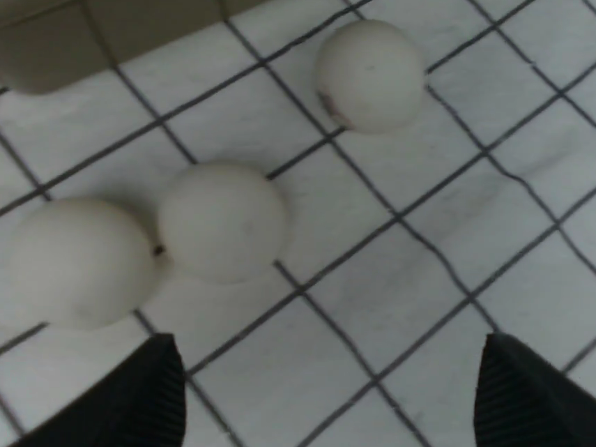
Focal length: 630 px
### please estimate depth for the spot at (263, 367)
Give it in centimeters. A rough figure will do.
21 cm

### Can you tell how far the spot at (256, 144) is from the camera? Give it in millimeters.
235 mm

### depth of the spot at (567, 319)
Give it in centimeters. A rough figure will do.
23 cm

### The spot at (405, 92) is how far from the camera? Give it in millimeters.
217 mm

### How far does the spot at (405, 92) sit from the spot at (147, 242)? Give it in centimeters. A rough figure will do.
10 cm

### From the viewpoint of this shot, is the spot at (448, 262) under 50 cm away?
yes

